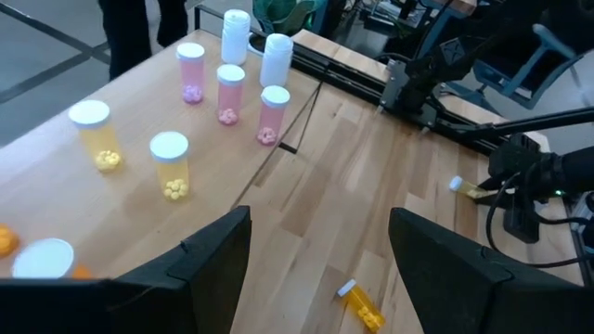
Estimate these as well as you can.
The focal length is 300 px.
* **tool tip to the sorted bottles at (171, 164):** 16 cm
